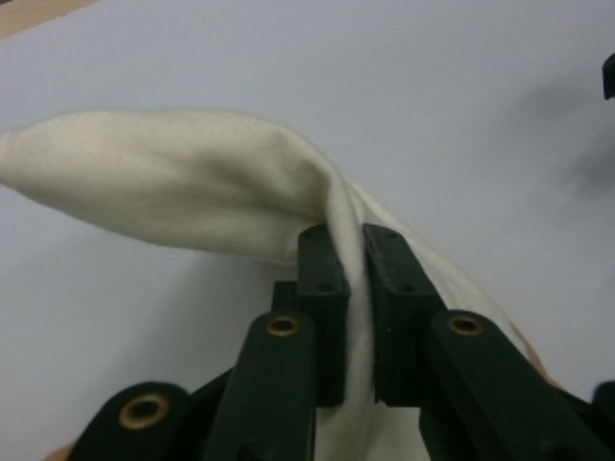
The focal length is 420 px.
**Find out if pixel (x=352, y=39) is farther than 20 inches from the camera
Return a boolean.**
false

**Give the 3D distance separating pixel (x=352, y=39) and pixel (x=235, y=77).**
approx 9.8 centimeters

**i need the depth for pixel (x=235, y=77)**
It's about 29.2 centimeters away.

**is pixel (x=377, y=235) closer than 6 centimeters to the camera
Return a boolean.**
false

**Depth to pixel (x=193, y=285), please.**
It's roughly 20.1 centimeters from the lens.

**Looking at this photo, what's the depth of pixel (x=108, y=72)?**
About 29.4 centimeters.

